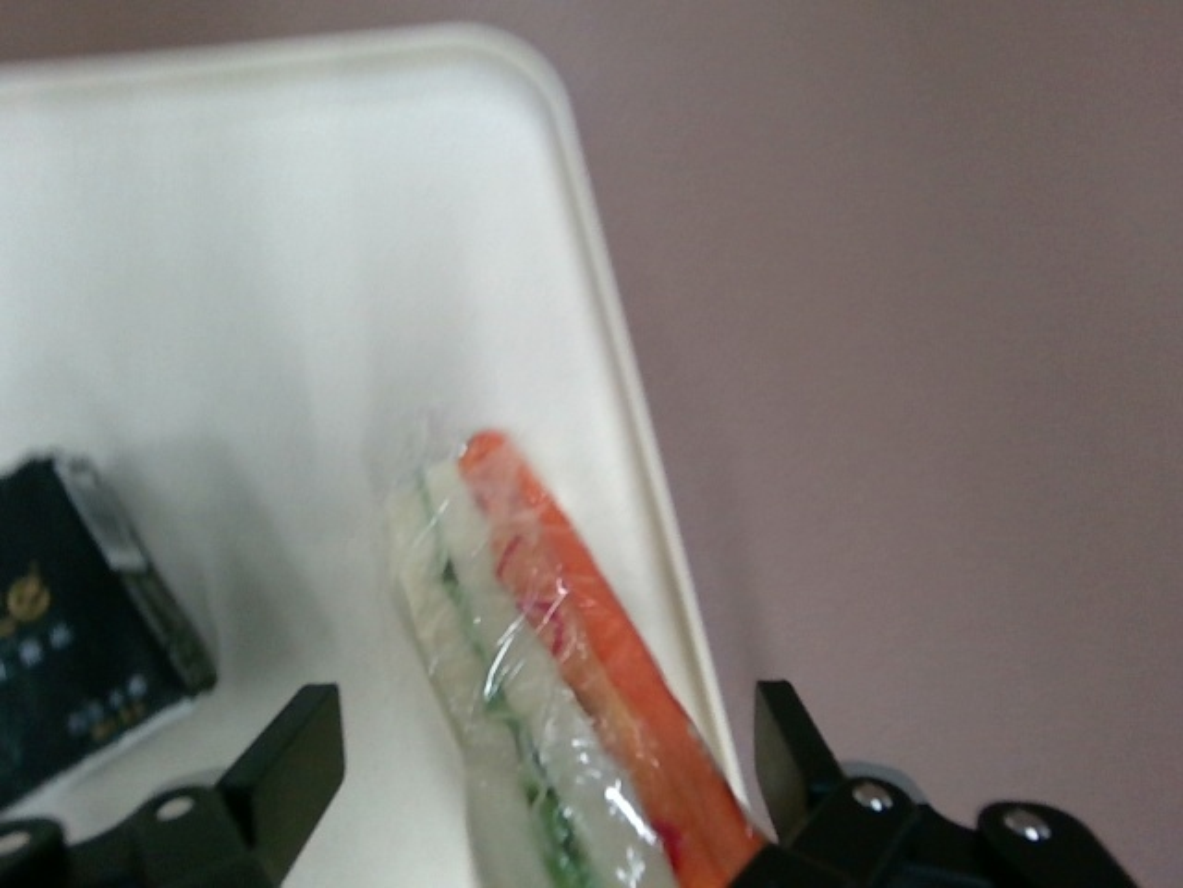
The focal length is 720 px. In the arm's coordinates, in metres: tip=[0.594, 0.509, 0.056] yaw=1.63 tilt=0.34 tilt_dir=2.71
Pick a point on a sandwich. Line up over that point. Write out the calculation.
Sandwich: pixel (536, 650)
Where the gripper would land: (542, 667)
Error right in the picture ≈ -0.002 m
Error up in the picture ≈ 0.004 m
Picture right, in the arm's axes = (cos(yaw), sin(yaw)) = (cos(1.63), sin(1.63)) = (-0.059, 0.998)
Picture up, in the arm's axes = (-sin(yaw), cos(yaw)) = (-0.998, -0.059)
Move = error right * picture right + error up * picture up = -0.002 * (-0.059, 0.998) + 0.004 * (-0.998, -0.059) = (-0.004, -0.002) m
Goal = tip + move = (0.594, 0.509) + (-0.004, -0.002) = (0.590, 0.507) m
Distance to move = sqrt((-0.004)^2 + (-0.002)^2) = 0.004 m
Already lined up (within 0.02 m)? 0.004 < 0.02, so yes
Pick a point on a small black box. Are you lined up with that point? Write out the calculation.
Small black box: pixel (84, 613)
Where the gripper would land: (542, 667)
Error right in the picture ≈ -0.115 m
Error up in the picture ≈ 0.017 m
Picture right, in the arm's axes = (cos(yaw), sin(yaw)) = (cos(1.63), sin(1.63)) = (-0.059, 0.998)
Picture up, in the arm's axes = (-sin(yaw), cos(yaw)) = (-0.998, -0.059)
Move = error right * picture right + error up * picture up = -0.115 * (-0.059, 0.998) + 0.017 * (-0.998, -0.059) = (-0.010, -0.116) m
Goal = tip + move = (0.594, 0.509) + (-0.010, -0.116) = (0.584, 0.393) m
Distance to move = sqrt((-0.010)^2 + (-0.116)^2) = 0.116 m
Lined up (within 0.02 m)? 0.116 >= 0.02, so no
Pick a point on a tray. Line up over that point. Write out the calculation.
Tray: pixel (278, 278)
Where the gripper would land: (542, 667)
Error right in the picture ≈ -0.082 m
Error up in the picture ≈ 0.118 m
Picture right, in the arm's axes = (cos(yaw), sin(yaw)) = (cos(1.63), sin(1.63)) = (-0.059, 0.998)
Picture up, in the arm's axes = (-sin(yaw), cos(yaw)) = (-0.998, -0.059)
Move = error right * picture right + error up * picture up = -0.082 * (-0.059, 0.998) + 0.118 * (-0.998, -0.059) = (-0.113, -0.089) m
Goal = tip + move = (0.594, 0.509) + (-0.113, -0.089) = (0.481, 0.420) m
Distance to move = sqrt((-0.113)^2 + (-0.089)^2) = 0.144 m
Already lined up (within 0.02 m)? 0.144 >= 0.02, so no
